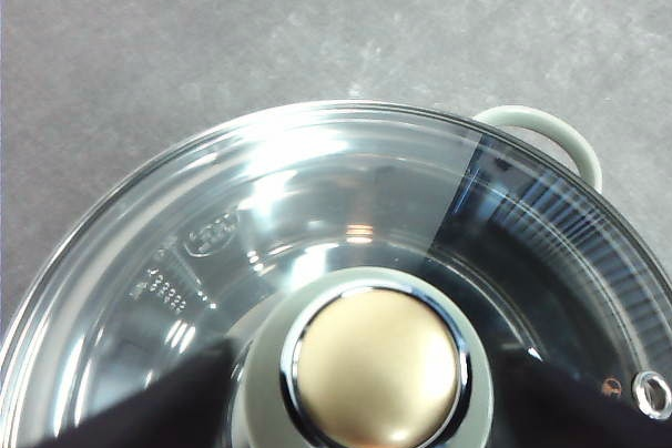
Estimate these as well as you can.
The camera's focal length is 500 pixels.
You're looking through the wrist camera. How would you move to aim straight at the lid at pixel (284, 197)?
Answer:
left: 3.4 cm, then up: 1.6 cm
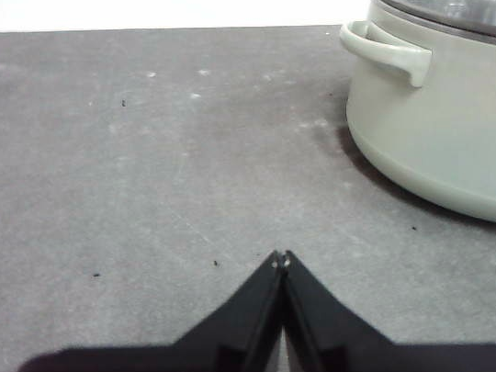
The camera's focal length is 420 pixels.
You're looking through the wrist camera. How would you move to aim straight at the pot at pixel (456, 108)?
Answer:
right: 11.0 cm, then up: 2.2 cm
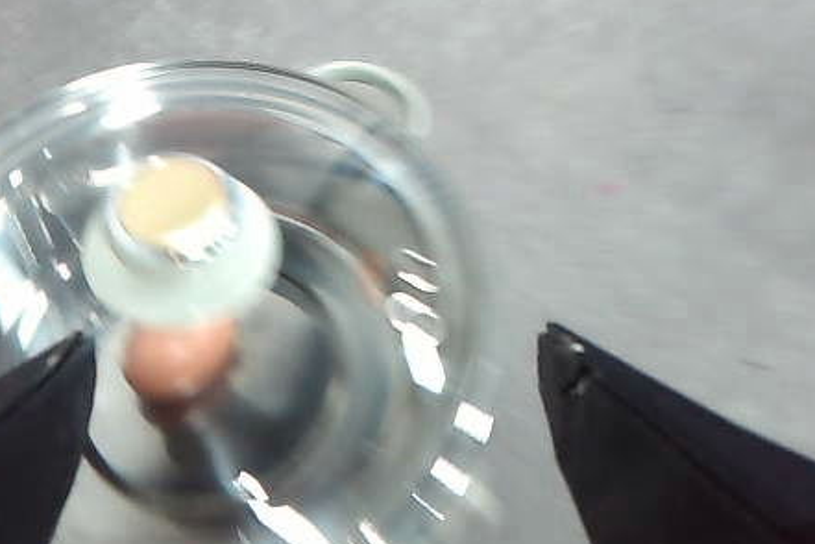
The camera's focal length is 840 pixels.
You're looking through the wrist camera. How would you move to aim straight at the lid at pixel (296, 537)?
Answer:
left: 0.7 cm, then down: 13.6 cm
